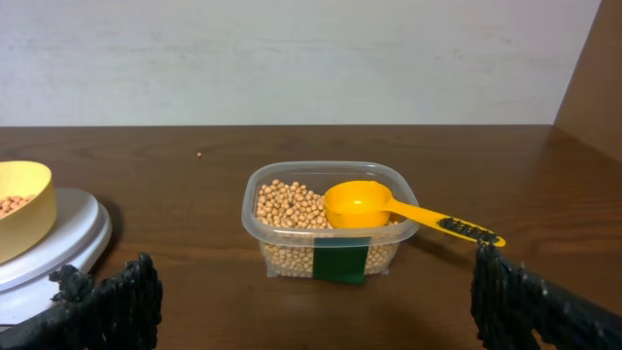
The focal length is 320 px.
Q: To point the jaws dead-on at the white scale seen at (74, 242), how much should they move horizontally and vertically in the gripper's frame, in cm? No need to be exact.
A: Left by 21 centimetres, down by 10 centimetres.
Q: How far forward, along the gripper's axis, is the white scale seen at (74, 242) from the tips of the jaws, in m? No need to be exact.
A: 0.16 metres.
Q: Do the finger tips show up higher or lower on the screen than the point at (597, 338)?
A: Higher.
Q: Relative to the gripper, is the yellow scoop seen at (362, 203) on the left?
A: No.
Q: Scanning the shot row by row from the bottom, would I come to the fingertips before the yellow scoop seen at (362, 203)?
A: Yes.
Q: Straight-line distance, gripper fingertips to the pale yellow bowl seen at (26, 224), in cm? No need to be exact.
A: 28 centimetres.
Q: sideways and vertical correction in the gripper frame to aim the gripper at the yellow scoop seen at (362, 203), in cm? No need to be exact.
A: Right by 5 centimetres, down by 8 centimetres.
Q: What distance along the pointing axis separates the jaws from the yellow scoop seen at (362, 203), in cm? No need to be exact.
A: 20 centimetres.
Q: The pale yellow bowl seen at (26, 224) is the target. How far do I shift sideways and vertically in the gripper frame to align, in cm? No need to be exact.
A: Left by 23 centimetres, down by 7 centimetres.
